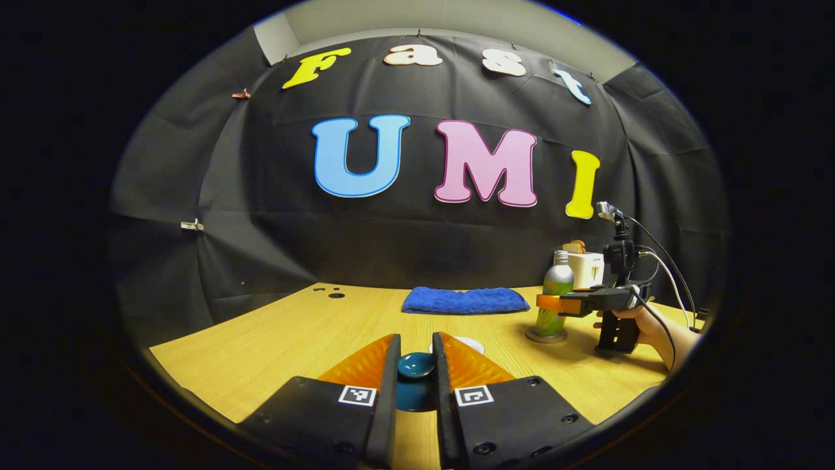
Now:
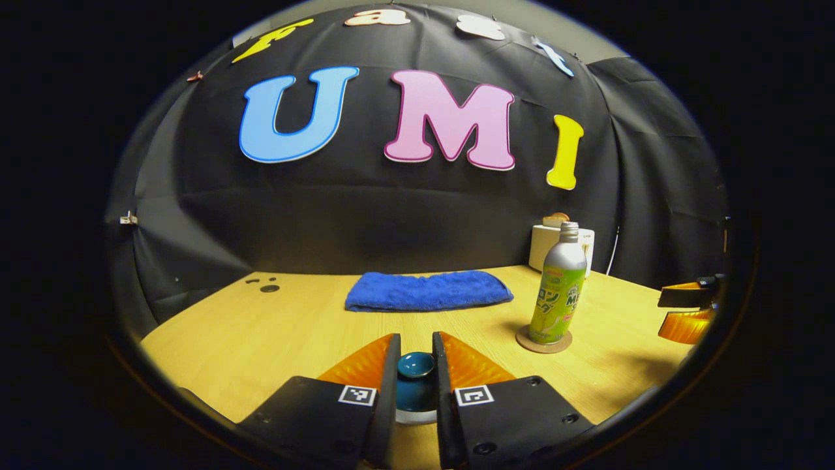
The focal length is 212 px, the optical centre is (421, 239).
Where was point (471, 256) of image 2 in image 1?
[502, 277]
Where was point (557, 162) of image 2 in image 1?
[575, 195]
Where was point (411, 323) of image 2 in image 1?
[452, 323]
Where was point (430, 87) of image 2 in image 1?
[467, 137]
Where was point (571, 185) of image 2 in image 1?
[588, 215]
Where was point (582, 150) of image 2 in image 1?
[598, 181]
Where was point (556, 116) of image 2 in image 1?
[573, 152]
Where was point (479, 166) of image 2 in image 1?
[508, 205]
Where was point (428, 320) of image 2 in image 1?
[464, 321]
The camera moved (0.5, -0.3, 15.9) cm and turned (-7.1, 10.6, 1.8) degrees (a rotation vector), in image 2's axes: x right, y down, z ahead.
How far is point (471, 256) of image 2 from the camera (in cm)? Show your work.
In image 1: (502, 277)
Lens distortion: too large to triangulate
Estimated depth: about 63.1 cm
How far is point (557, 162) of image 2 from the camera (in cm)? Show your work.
In image 1: (575, 195)
Lens distortion: too large to triangulate
Estimated depth: about 57.6 cm
